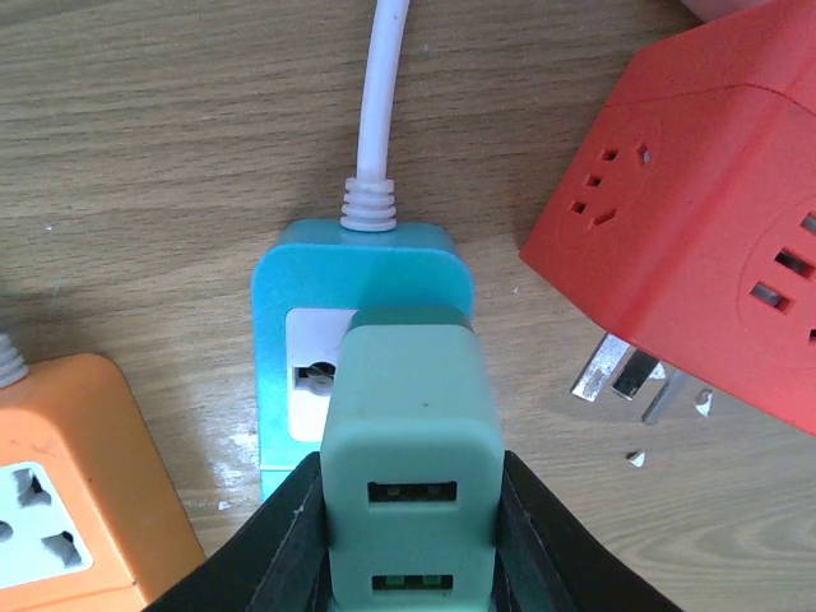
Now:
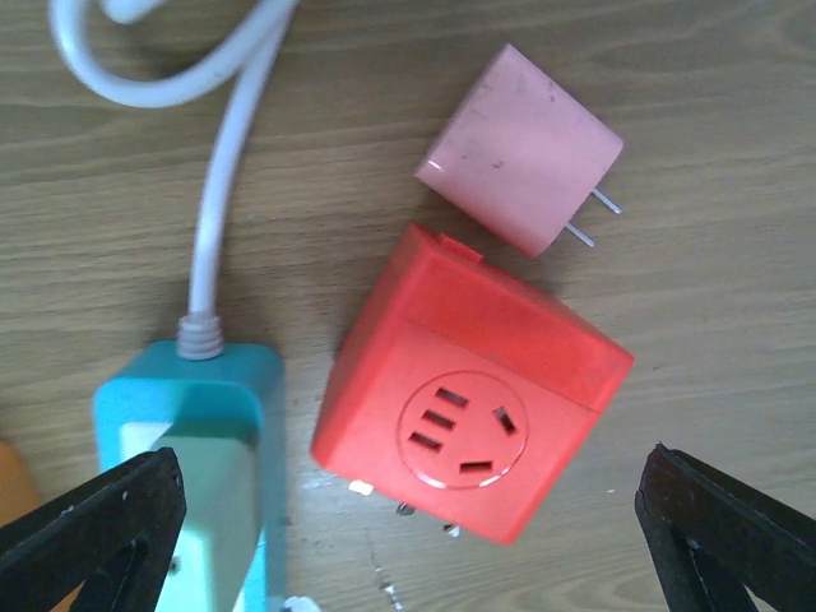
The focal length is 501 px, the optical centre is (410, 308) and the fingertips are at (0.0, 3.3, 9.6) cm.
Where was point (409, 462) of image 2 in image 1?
[747, 326]
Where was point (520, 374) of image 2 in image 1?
out of view
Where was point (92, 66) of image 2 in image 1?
out of view
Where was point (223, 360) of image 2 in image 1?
[403, 234]
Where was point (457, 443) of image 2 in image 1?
[811, 300]
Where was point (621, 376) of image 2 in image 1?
out of view
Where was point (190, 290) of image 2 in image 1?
[357, 140]
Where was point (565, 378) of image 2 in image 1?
out of view
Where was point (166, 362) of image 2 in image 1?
[334, 234]
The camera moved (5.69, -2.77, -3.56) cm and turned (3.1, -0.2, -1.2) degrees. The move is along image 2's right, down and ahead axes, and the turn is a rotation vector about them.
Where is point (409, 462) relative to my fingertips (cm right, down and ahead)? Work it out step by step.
Same point in image 1: (747, 326)
Lens distortion: small
Without the rotation = (747, 326) rotated by (-3.1, 0.2, 1.2) degrees = (750, 360)
Shift in x = 750 - 409 = 341 px
Pixels from centre = 750 - 410 = 340 px
Depth = (focal length × move right - pixels from centre × move ahead) / shift = (501 × 5.69 - 340 × (-3.56)) / 341 = (2850.69 - (-1210.4)) / 341 = 4061.09 / 341 = 11.9 cm
Right of the camera = (x - centre x) × depth / focal length = (409 - 410) × 11.9 / 501 = 0.0 cm
Down from the camera = (y - centre y) × depth / focal length = (462 - 308) × 11.9 / 501 = 3.7 cm
Offset = (right, down, depth) - fingertips = (0.0, 3.7, 11.9) - (0.0, 3.3, 9.6) = (0.0, 0.4, 2.3) cm
If I closed now, would that point be between the fingertips? no
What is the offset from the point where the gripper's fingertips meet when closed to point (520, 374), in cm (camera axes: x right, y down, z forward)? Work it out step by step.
Same point in image 1: out of view, so can't triangulate
Depth ≈ 11.4 cm
Right of the camera = (x - centre x) × depth / focal length = (520 - 410) × 11.4 / 501 = 2.5 cm
Down from the camera = (y - centre y) × depth / focal length = (374 - 308) × 11.4 / 501 = 1.5 cm
Offset = (right, down, depth) - fingertips = (2.5, 1.5, 11.4) - (0.0, 3.3, 9.6) = (2.5, -1.8, 1.8) cm
If I closed now, would that point be between the fingertips? no
